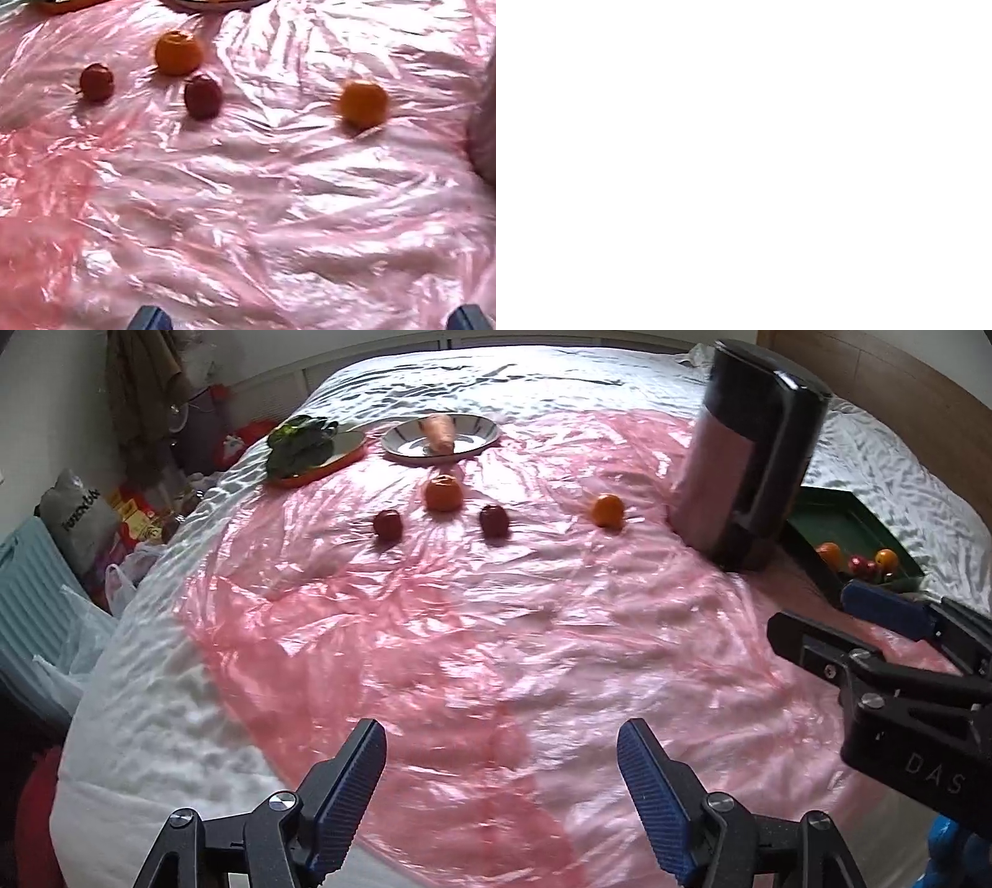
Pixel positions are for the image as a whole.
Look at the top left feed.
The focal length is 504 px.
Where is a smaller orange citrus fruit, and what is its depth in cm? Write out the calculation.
Pixel: (365, 104)
Edge pixels: (338, 114), (388, 94)
Span in pixels = √((388 − 338)² + (114 − 94)²) = 54 px
Actual span ≈ 4.2 cm
Distance from the camera = focal length × actual span ÷ span in pixels = 504 × 4.2 ÷ 54 = 39.2 cm
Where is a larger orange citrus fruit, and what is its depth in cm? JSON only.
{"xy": [179, 51], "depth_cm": 43.4}
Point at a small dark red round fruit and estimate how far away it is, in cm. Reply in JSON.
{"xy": [96, 82], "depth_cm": 40.9}
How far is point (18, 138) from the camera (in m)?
0.371
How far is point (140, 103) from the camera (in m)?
0.405
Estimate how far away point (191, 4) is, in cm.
53.9
